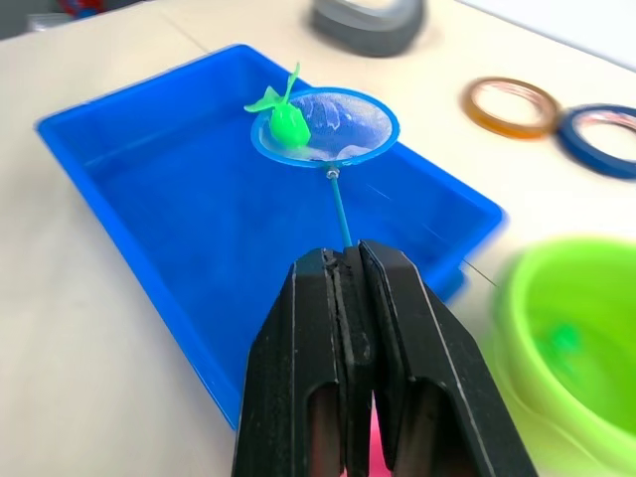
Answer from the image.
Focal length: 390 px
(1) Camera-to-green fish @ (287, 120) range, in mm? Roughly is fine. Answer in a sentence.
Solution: The camera is 200 mm from the green fish @ (287, 120).
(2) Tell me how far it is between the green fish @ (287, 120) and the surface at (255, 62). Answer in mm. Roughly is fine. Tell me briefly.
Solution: Best guess: 215 mm.
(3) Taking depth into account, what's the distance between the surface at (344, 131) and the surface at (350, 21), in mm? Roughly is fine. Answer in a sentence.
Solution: I'd say 385 mm.
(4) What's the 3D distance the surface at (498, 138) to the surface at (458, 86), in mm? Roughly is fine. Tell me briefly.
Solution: Roughly 103 mm.
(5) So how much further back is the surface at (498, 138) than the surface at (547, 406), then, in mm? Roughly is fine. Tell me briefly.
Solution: About 263 mm further away.
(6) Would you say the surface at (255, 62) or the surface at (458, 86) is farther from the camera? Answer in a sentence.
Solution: The surface at (458, 86) is the farther one.
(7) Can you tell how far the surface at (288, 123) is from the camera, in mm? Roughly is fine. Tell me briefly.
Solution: About 200 mm from the camera.
